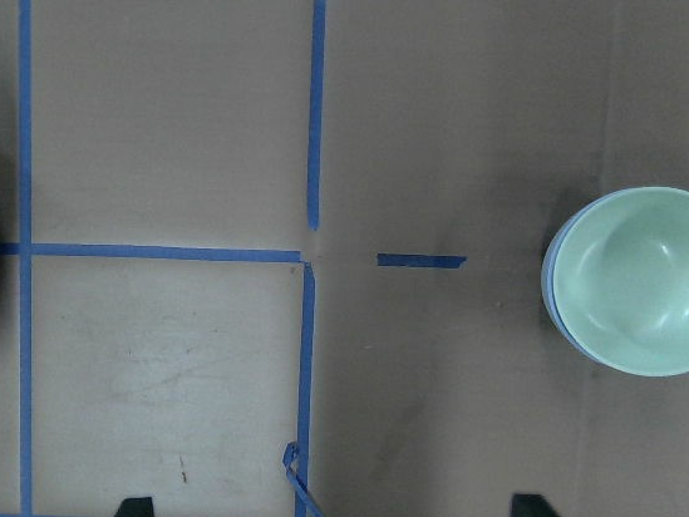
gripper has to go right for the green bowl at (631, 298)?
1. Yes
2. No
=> 1.
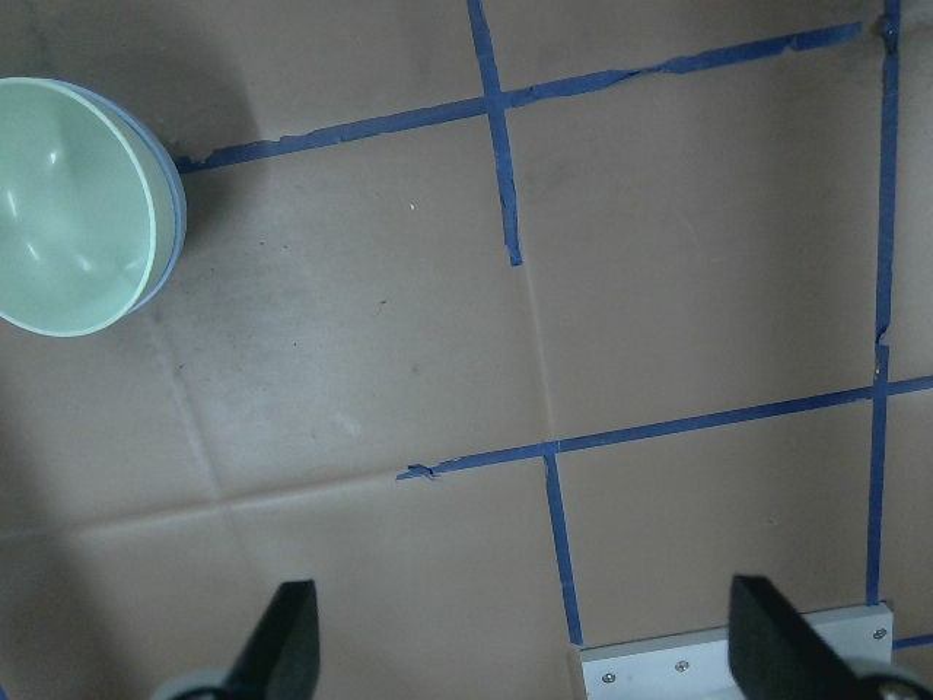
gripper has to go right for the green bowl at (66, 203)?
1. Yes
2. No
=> 2.
